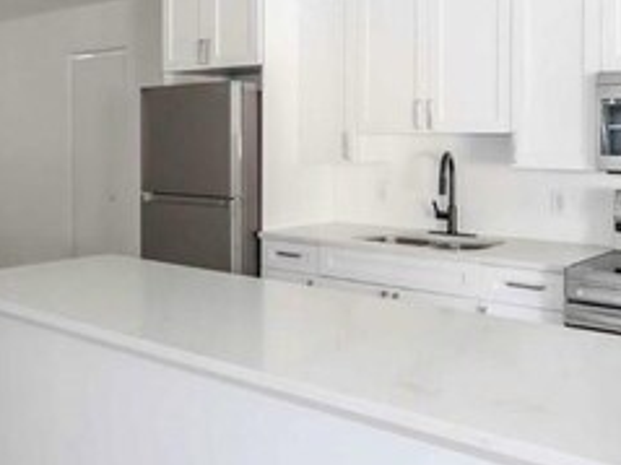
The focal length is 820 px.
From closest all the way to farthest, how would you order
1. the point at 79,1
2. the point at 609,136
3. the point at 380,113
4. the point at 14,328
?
the point at 14,328 < the point at 609,136 < the point at 380,113 < the point at 79,1

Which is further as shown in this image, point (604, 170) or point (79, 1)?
point (79, 1)

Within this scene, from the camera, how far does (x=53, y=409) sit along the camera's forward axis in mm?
2585

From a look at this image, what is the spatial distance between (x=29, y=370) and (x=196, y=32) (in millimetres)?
2359

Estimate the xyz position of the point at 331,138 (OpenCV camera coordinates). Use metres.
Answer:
(0.11, -0.51, 4.40)

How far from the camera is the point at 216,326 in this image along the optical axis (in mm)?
2145

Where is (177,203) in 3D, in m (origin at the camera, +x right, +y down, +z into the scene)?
(-0.72, -0.16, 4.37)

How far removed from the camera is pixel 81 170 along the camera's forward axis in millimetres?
6320

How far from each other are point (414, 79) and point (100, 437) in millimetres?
2277

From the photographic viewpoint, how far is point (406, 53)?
3910 mm

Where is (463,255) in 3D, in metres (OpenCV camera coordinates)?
(0.65, 0.09, 3.55)

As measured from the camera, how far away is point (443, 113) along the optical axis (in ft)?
12.5

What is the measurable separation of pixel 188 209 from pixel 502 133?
1655 mm

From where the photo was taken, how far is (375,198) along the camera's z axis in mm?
4545

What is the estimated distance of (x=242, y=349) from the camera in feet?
6.29

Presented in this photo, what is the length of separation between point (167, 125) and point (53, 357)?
2.05m

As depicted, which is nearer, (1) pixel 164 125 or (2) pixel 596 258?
(2) pixel 596 258

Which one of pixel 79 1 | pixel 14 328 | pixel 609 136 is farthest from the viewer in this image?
pixel 79 1

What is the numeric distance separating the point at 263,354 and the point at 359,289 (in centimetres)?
203

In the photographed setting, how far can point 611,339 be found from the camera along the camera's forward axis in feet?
6.57

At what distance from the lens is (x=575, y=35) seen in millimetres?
3358

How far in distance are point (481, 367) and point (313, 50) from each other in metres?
2.90

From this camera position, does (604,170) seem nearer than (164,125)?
Yes
